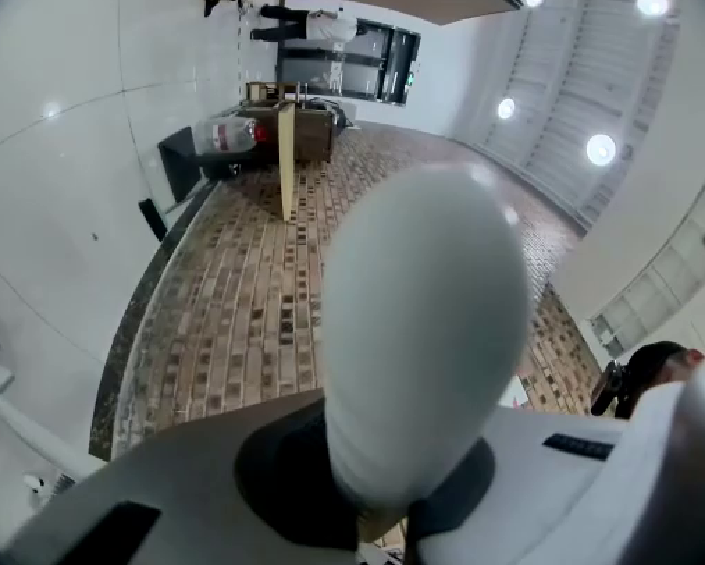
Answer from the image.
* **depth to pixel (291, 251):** 3.3 ft
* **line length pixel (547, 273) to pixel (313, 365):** 5.7 ft
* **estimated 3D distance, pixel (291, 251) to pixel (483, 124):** 22.3 ft
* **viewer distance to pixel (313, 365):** 2.2 ft
